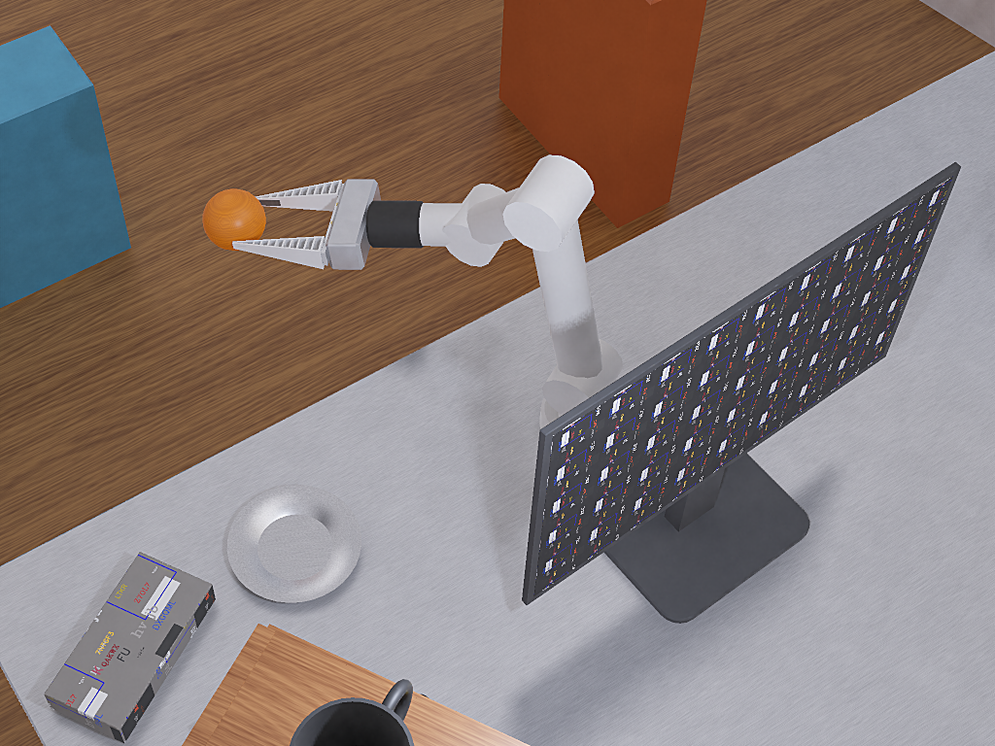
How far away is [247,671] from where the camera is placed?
4.129ft

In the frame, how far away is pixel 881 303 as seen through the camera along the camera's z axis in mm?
1767

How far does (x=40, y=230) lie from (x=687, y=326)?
4.516ft

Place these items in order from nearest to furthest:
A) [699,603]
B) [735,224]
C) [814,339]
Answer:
[814,339], [699,603], [735,224]

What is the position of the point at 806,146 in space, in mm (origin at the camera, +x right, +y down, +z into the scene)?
(624, -458, 3332)

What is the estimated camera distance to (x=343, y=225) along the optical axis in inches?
77.33

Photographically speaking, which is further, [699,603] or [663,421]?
[699,603]

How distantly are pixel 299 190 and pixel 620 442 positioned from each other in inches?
26.32

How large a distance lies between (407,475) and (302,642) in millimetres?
668

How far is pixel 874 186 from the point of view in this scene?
2.22 meters

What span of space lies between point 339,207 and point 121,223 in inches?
46.41

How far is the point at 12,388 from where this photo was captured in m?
2.93

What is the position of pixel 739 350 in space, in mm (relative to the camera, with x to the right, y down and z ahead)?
(234, -22, 1595)

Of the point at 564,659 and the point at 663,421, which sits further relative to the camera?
the point at 564,659

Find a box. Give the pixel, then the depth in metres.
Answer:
(130,647), 1.757 metres

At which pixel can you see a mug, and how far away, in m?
[360,722], 1.189 m

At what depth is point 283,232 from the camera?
3.16 metres

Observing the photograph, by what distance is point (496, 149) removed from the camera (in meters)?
3.30

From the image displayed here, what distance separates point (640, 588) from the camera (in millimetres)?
1852
